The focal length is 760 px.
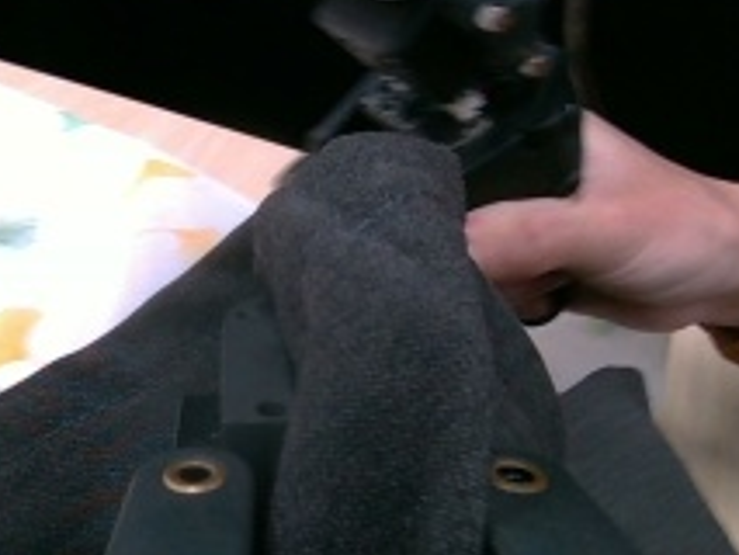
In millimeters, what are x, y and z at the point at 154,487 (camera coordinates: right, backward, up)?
(-21, -71, -21)

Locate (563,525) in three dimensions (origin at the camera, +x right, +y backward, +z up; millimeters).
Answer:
(18, -72, -23)

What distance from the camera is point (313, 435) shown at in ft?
0.249

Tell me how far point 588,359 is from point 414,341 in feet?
1.137

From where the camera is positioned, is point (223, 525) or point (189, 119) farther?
point (189, 119)

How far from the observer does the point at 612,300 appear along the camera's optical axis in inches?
11.01

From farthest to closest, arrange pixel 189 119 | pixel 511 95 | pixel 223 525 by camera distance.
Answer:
pixel 189 119 > pixel 511 95 > pixel 223 525

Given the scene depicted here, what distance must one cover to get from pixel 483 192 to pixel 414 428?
0.175 meters

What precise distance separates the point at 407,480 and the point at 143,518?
0.085 feet

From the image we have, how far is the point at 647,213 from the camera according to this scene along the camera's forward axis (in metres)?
0.260

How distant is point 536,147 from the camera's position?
9.36 inches

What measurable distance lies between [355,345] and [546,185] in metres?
0.180

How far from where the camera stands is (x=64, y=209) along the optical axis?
426 millimetres

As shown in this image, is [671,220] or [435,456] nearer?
[435,456]

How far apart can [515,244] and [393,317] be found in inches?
6.56

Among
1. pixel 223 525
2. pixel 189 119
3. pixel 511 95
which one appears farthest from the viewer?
pixel 189 119

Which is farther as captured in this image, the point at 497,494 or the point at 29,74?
the point at 29,74

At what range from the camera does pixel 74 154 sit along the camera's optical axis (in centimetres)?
47.1

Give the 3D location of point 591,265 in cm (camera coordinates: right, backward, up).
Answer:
(6.9, -25.7, 0.3)

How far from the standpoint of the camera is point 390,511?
7.4 centimetres

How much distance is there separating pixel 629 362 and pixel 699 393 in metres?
0.034

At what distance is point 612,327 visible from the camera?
429 millimetres

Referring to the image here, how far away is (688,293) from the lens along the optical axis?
0.275 m
